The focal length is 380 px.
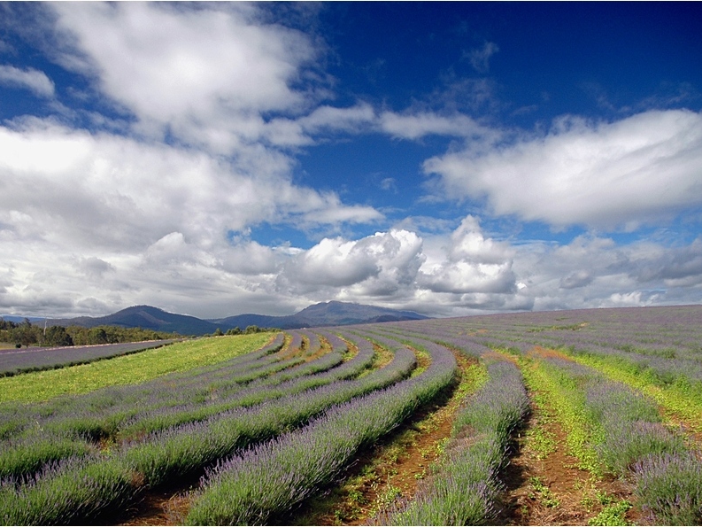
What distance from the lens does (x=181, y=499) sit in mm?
4362

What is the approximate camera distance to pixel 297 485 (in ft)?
14.2

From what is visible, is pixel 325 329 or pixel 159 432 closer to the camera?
pixel 159 432

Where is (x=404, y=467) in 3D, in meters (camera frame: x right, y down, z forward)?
(0.83, 3.20, 5.89)

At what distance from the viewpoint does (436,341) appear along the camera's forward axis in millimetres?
26747

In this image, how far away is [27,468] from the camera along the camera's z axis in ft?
15.8

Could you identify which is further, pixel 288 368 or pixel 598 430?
pixel 288 368

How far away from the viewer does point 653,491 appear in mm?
3893

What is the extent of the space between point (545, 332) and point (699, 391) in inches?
781

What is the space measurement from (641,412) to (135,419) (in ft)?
30.6

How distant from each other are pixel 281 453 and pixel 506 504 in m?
2.79

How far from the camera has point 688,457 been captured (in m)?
4.22

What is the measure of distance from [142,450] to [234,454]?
1176 mm

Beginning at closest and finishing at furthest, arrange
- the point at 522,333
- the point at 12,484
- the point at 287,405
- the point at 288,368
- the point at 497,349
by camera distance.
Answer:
the point at 12,484 < the point at 287,405 < the point at 288,368 < the point at 497,349 < the point at 522,333

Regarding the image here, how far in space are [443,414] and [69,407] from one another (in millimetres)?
9036

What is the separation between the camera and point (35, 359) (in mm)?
26179

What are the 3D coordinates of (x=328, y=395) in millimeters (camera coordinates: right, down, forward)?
(-532, 3199, 9075)

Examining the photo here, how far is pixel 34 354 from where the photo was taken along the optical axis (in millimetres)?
29950

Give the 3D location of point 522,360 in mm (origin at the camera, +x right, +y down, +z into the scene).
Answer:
(7455, 4239, 16411)

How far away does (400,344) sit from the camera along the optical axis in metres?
25.2

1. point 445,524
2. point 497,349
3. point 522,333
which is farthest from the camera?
point 522,333

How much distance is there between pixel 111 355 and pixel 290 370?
72.9 feet

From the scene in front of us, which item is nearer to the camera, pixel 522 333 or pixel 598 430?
pixel 598 430
